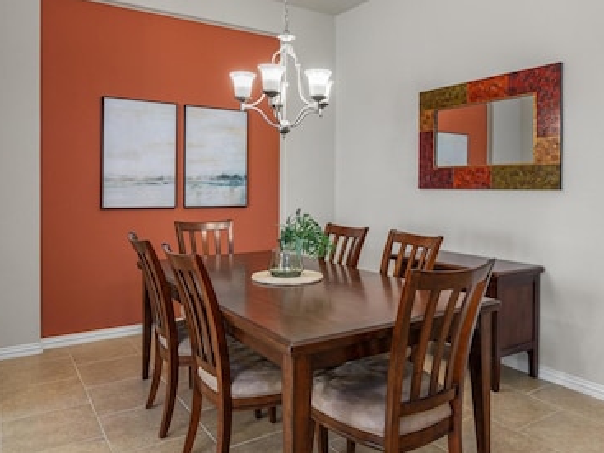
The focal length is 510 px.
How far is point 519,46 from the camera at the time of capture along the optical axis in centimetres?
327

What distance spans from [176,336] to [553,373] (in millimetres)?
2298

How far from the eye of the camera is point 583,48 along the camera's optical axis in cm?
290

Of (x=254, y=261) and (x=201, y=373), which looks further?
(x=254, y=261)

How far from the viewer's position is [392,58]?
4.33m

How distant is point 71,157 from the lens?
3.86 metres

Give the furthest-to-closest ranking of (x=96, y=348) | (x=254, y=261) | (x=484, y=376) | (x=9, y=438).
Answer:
(x=96, y=348) → (x=254, y=261) → (x=9, y=438) → (x=484, y=376)

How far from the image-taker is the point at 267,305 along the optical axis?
2089mm

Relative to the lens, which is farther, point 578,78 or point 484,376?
point 578,78

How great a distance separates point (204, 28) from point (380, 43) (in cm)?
155

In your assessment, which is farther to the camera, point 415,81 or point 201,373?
point 415,81

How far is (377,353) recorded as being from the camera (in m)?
1.84

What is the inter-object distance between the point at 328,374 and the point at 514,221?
1967 mm

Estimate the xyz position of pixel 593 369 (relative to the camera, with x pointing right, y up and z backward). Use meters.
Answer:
(1.70, -0.83, -2.98)

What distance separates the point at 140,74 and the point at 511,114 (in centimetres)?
282

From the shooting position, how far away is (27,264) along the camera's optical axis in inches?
145

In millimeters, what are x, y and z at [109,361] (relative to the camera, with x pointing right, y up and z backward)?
(-1297, -903, -3584)

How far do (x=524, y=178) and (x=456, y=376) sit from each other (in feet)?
6.10

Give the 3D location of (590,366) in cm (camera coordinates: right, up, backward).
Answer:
(169, -81, -299)

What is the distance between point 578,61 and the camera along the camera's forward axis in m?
2.93

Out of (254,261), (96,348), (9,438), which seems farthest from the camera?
(96,348)

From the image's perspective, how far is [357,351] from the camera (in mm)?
1794

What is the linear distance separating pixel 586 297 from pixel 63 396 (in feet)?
10.1
